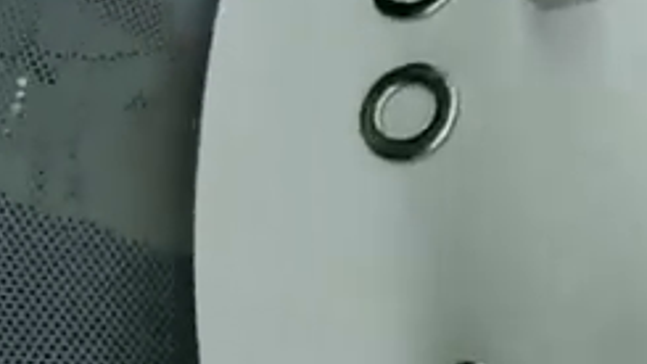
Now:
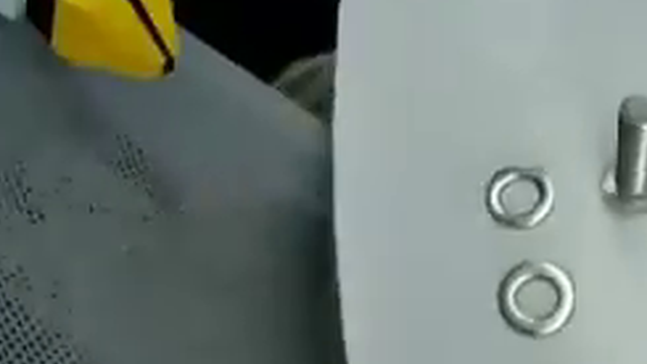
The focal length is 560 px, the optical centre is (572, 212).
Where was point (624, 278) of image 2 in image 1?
[530, 86]
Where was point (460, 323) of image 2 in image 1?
[318, 139]
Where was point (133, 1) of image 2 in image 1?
moved
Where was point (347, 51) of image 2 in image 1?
out of view
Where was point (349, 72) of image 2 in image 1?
out of view
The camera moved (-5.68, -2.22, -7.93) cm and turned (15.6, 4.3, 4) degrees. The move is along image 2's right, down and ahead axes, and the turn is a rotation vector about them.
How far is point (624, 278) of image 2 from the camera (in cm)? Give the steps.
Match in image 1: (530, 86)
Lens distortion: small
Corrected for the turn = (530, 86) rotated by (-15.6, -4.3, -4) degrees = (485, 245)
Parallax in x = 485 - 624 = -139 px
Pixels from centre = 485 - 572 = -87 px
Depth = (focal length * move right - pixels from centre * move ahead) / parallax = (560 * (-5.68) - (-87) * (-7.93)) / (-139) = (-3180.8 - 689.91) / (-139) = -3870.71 / (-139) = 27.8 cm
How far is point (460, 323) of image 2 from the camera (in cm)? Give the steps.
Match in image 1: (318, 139)
Lens distortion: too large to triangulate
Depth by eye ≈ 26.9 cm
